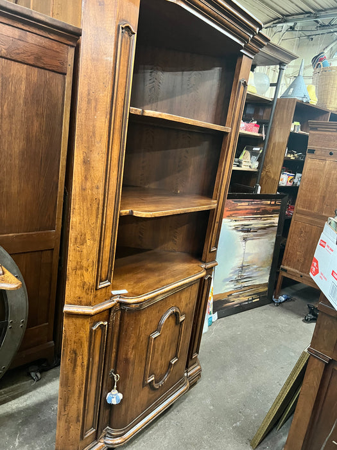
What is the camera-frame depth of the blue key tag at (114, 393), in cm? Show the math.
Edge pixels: (118, 374), (113, 404)
Physical size across the line of sight: about 13.4 cm
Size in the image = sqrt((118 - 113)^2 + (404 - 374)^2) = 30 px
Focal length: about 320 px
Distance = focal length * physical size / size in the image = 320 * 13.4 / 30 = 142.9 cm
